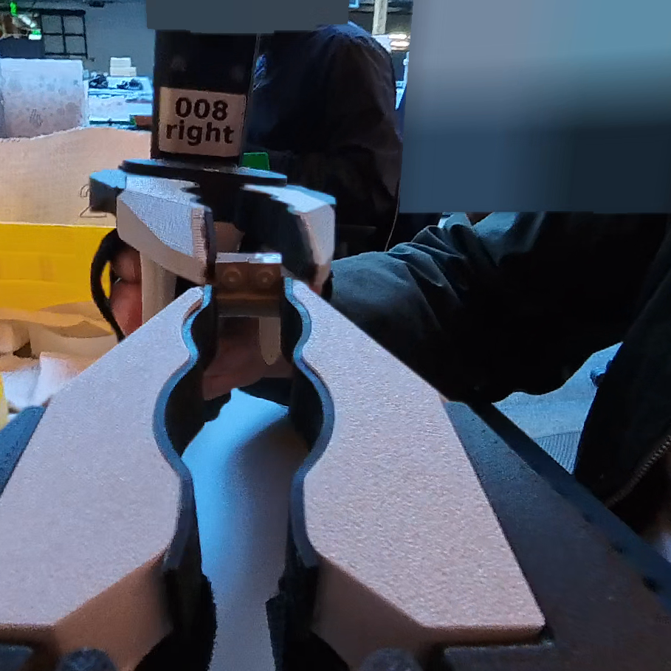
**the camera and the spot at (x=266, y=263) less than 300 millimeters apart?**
yes

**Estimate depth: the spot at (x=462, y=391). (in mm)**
457 millimeters

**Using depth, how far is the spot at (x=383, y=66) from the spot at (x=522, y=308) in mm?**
868 millimeters

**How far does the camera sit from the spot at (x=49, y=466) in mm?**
78 millimeters

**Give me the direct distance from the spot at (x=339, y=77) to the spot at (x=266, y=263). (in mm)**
1055 millimeters

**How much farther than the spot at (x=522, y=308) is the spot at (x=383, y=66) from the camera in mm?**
710 millimeters

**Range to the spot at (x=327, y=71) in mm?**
1089 millimeters

